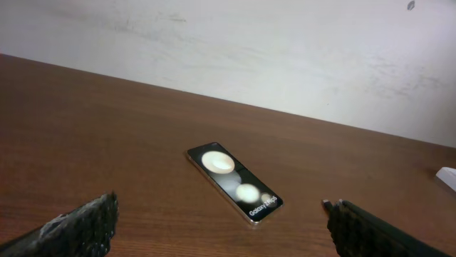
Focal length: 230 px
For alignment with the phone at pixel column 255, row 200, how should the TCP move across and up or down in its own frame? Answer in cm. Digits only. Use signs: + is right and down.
(4, 17)

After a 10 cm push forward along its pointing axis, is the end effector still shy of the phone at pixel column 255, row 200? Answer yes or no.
yes

